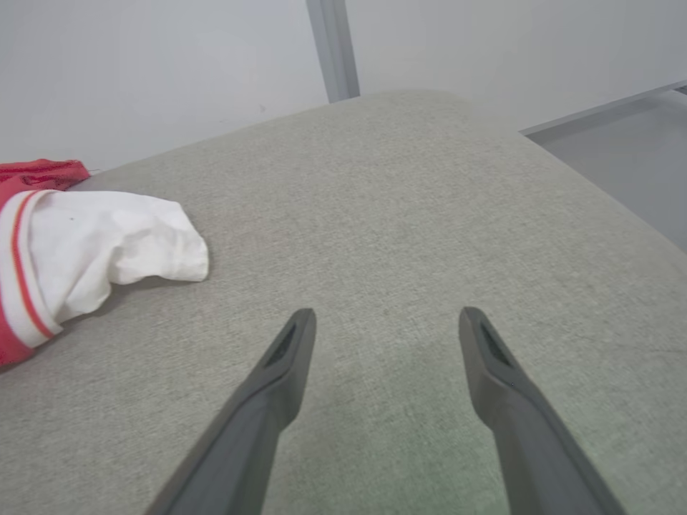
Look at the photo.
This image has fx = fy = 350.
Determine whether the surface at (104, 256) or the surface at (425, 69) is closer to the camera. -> surface at (104, 256)
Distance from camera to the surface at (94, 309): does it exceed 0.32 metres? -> no
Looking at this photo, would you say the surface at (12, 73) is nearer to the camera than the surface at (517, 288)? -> no
